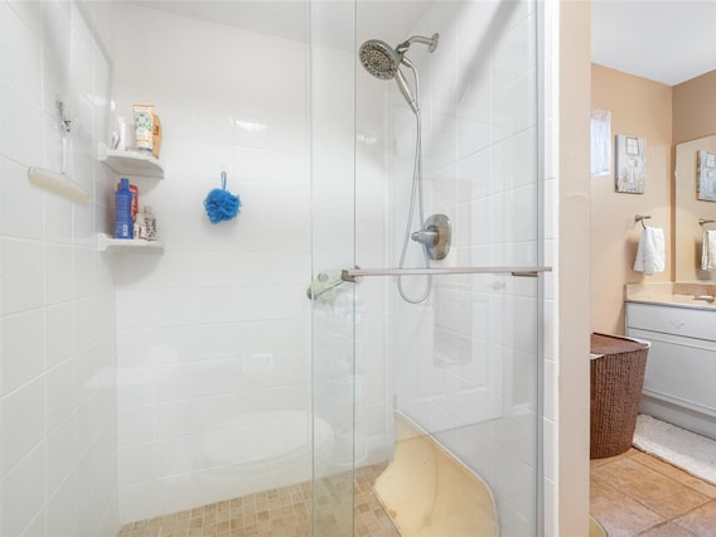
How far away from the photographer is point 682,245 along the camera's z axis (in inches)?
100

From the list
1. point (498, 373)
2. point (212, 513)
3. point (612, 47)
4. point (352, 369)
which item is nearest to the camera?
point (352, 369)

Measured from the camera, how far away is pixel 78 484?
39.1 inches

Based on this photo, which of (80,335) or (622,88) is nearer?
(80,335)

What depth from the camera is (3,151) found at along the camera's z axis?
65 centimetres

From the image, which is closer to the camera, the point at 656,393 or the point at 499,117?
the point at 499,117

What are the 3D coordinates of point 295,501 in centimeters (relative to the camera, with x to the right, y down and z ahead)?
(-29, 106, 148)

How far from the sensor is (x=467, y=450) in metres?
1.14

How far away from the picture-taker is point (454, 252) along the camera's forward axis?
3.72ft

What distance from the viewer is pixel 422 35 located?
1.23 m

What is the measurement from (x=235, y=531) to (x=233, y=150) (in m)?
1.64

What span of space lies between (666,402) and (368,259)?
8.05ft

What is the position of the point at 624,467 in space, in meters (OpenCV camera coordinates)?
(1.33, 0.99, 1.71)

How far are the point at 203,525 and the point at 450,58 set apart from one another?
6.85 ft

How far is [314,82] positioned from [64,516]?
150 cm

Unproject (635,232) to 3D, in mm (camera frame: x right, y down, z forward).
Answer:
(1999, -261, 2473)

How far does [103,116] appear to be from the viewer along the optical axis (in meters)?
1.22

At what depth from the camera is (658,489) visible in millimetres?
1540

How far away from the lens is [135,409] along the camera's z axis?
1350 millimetres

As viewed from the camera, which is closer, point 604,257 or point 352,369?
point 352,369

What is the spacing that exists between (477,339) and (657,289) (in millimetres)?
2253

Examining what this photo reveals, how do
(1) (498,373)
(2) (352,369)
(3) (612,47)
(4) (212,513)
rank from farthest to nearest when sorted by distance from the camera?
(3) (612,47) > (4) (212,513) > (1) (498,373) > (2) (352,369)

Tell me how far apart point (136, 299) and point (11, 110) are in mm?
853
